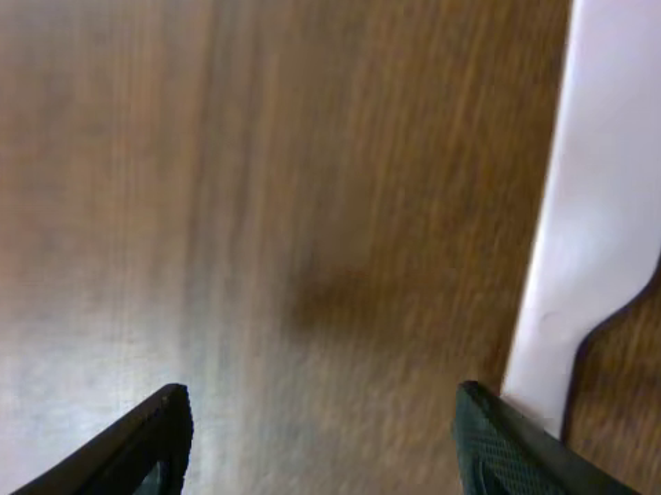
- the surface at 6,400–the surface at 197,41 distance: 5.0 inches
- estimated depth of the surface at 6,400: 5.5 inches
- estimated depth of the surface at 35,426: 5.5 inches
